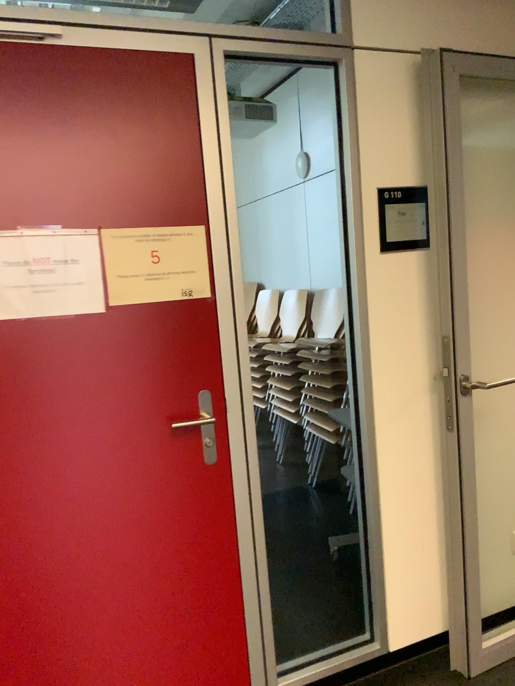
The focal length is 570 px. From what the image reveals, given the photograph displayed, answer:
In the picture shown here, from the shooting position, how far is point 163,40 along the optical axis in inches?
62.2

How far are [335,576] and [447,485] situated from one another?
104 cm

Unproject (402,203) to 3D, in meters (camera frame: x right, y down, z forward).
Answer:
(0.48, -0.44, 1.88)

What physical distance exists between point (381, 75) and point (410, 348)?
3.00ft

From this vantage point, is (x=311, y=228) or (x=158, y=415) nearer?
(x=158, y=415)

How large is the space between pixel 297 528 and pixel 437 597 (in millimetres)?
1211

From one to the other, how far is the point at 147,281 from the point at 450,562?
1437 mm

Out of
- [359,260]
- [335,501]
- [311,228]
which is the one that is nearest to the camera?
[359,260]

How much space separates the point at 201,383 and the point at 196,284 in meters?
0.29

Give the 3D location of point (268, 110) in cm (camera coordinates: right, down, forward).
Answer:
(8, -158, 398)

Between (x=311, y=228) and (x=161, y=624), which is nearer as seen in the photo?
(x=161, y=624)

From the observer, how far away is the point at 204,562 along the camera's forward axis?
1.74 meters

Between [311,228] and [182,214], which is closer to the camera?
[182,214]

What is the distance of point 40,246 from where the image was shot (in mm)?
1490

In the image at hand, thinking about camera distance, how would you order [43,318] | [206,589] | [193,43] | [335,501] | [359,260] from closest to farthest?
1. [43,318]
2. [193,43]
3. [206,589]
4. [359,260]
5. [335,501]

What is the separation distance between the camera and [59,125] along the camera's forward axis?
58.6 inches

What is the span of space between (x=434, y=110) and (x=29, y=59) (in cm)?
118

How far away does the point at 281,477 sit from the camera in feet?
11.9

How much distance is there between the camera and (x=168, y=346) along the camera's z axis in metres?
1.65

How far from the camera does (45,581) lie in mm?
1560

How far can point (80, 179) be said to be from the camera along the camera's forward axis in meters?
1.52

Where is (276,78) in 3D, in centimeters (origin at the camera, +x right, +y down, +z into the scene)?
(15, -192, 424)

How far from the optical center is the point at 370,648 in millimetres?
2062
